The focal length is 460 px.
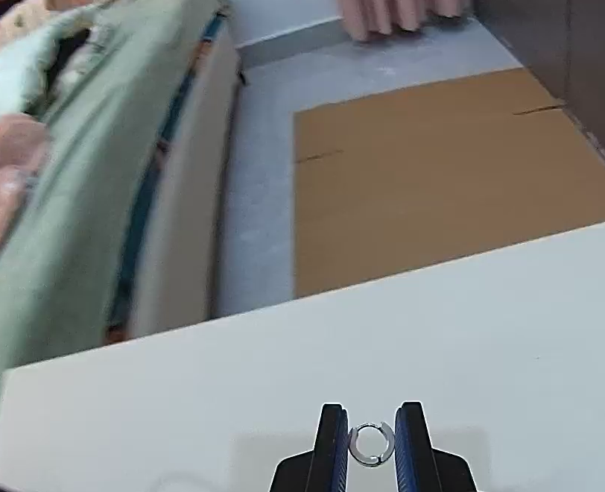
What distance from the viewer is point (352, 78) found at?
131.2 centimetres

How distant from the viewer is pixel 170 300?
613mm

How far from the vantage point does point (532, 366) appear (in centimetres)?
17.4

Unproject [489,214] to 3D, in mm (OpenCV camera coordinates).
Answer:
(343, -64, 800)

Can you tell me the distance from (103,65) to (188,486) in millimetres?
802

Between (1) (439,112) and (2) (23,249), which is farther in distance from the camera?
(1) (439,112)

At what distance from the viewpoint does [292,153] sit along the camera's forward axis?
112.8 cm

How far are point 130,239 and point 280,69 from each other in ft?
3.658

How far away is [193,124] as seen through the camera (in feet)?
2.868

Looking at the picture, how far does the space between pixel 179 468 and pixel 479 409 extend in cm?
14.3

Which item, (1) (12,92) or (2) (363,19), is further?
(2) (363,19)

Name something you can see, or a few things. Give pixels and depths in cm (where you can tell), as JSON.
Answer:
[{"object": "white table", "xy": [510, 326], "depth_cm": 19.0}, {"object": "small silver ring", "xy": [373, 446]}]

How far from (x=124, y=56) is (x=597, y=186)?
3.040ft

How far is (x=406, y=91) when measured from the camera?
46.15 inches

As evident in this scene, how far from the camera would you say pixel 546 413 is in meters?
0.158

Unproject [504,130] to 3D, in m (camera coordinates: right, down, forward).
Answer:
(0.446, -0.274, 0.950)

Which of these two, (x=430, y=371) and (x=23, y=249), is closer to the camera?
(x=430, y=371)

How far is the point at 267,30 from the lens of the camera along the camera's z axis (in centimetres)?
149.8
